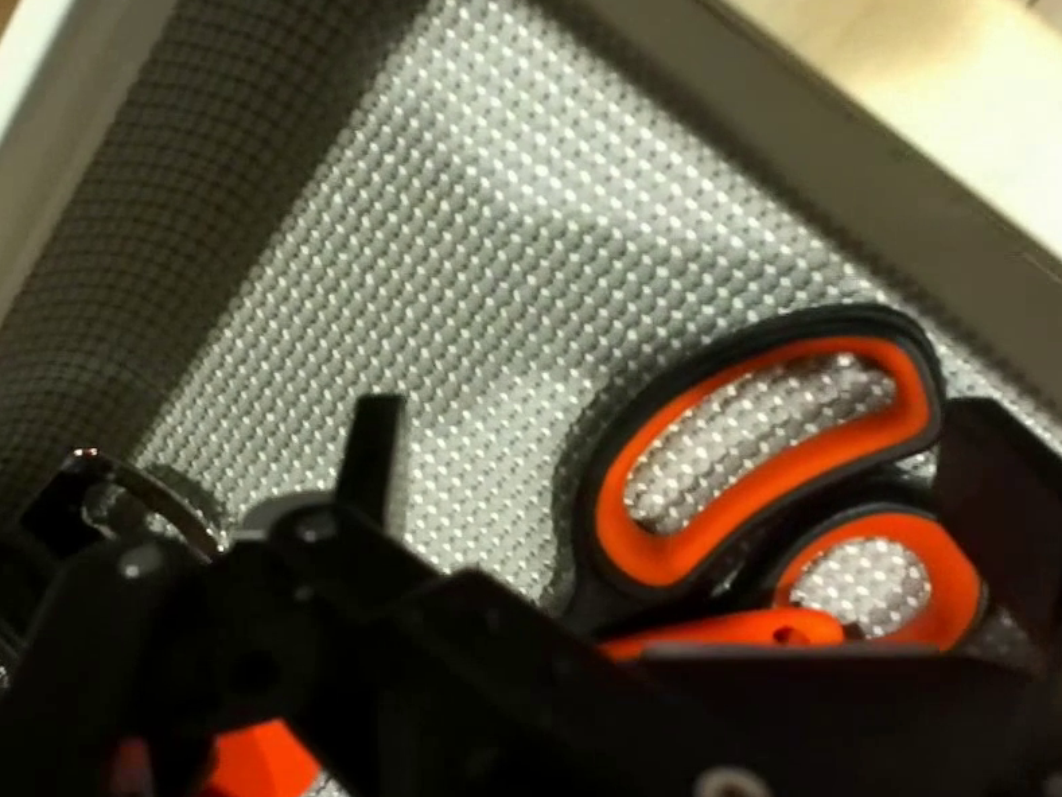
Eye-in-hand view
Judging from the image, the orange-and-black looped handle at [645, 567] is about 9.0 cm long.
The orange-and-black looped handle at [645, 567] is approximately 4.0 cm in width.
